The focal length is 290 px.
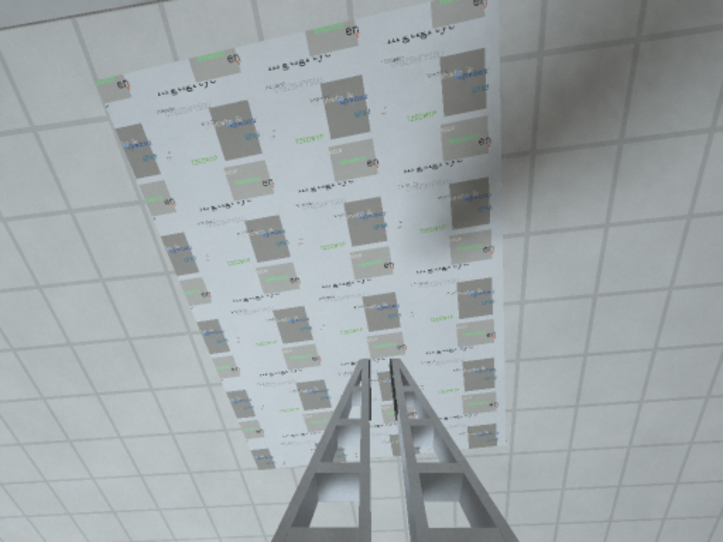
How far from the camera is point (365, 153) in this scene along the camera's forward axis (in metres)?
0.162

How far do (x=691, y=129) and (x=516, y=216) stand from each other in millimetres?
96

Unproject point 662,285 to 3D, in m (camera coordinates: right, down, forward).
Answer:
(0.192, 0.009, 0.184)

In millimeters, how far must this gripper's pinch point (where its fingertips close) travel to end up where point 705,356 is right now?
239

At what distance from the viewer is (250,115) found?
0.157 m

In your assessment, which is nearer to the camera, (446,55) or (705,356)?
(446,55)

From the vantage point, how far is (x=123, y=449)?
248mm

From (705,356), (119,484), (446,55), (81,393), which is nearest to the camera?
(446,55)

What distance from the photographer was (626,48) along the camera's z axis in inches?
5.61

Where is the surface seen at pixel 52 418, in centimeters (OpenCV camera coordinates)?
(-25.5, 12.2, 23.8)

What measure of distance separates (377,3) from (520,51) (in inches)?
2.93

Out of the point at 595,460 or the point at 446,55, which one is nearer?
the point at 446,55

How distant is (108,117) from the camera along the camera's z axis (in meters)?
0.160

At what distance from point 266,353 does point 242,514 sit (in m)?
0.187

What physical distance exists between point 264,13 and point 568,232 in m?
0.204

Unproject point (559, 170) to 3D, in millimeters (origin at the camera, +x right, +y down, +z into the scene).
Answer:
(112, -57, 162)

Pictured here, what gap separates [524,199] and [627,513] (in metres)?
0.307

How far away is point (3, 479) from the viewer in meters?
0.265

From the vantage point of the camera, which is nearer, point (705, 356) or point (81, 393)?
point (705, 356)

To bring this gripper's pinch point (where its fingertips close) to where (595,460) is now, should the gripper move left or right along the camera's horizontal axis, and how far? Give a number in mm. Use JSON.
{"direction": "right", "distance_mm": 183}

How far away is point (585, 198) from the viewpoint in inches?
6.58

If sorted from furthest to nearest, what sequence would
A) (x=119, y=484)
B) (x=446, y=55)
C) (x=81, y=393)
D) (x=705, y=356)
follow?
(x=119, y=484) > (x=81, y=393) > (x=705, y=356) > (x=446, y=55)

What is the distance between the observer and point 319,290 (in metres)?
0.191

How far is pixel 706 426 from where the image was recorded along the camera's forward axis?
0.222 meters

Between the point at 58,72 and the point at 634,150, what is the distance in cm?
31.3

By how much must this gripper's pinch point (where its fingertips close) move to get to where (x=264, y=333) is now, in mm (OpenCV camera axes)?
(-77, 0, 64)

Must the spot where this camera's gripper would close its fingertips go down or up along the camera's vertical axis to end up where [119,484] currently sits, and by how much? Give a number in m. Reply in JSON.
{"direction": "down", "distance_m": 0.151}
